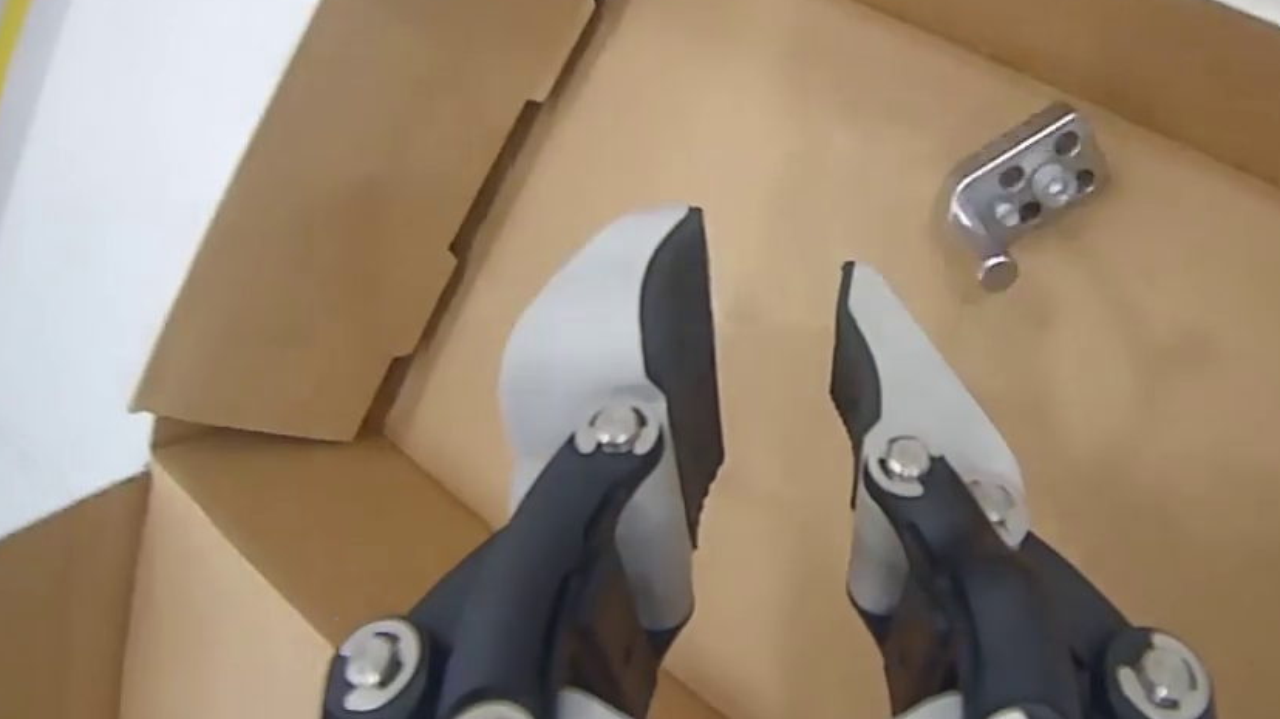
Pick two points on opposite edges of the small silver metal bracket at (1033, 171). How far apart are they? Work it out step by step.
Actual size ≈ 4.5 cm
Edges: (962, 248), (1084, 118)
Size in the image = √((1084 − 962)² + (248 − 118)²) = 178 px
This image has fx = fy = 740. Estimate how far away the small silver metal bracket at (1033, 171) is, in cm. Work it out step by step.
Distance from the camera = focal length × actual size ÷ size in the image = 740 × 4.5 ÷ 178 = 18.7 cm
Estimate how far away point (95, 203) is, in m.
0.38
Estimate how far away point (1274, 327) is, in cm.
17.8
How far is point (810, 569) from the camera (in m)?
0.21
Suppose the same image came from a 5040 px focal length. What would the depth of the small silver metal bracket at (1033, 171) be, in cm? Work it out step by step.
Distance from the camera = focal length × actual size ÷ size in the image = 5040 × 4.5 ÷ 178 = 127.4 cm
